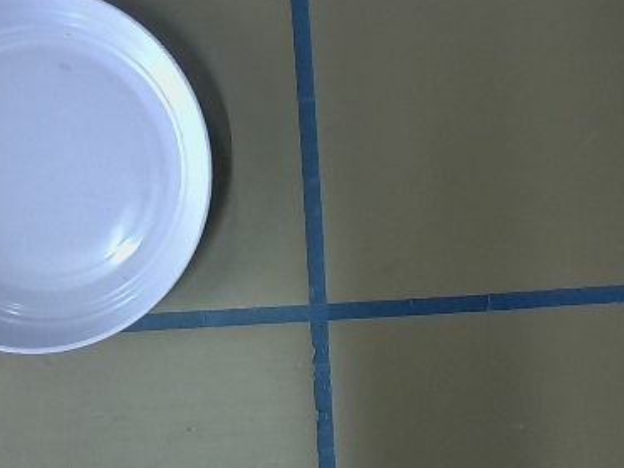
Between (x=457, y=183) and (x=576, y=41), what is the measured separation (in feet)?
0.339

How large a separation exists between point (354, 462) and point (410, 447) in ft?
0.109

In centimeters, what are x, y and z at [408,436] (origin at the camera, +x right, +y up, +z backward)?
(5.6, -11.8, -44.8)

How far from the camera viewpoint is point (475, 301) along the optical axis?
44.1cm

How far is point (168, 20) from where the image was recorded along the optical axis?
43.8cm

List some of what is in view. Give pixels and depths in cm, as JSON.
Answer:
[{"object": "lavender plate", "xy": [31, 168], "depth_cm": 44.5}]

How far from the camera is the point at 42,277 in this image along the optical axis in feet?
1.472

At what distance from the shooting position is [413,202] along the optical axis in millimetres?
438

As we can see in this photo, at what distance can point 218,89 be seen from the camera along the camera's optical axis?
43.9cm

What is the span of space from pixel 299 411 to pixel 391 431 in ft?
0.179

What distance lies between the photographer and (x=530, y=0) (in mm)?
427

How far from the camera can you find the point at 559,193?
1.424 ft

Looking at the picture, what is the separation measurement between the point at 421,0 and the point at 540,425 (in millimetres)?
251

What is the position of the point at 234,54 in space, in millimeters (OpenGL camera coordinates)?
(-44, 101, -437)

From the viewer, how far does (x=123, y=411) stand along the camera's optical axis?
1.493 ft
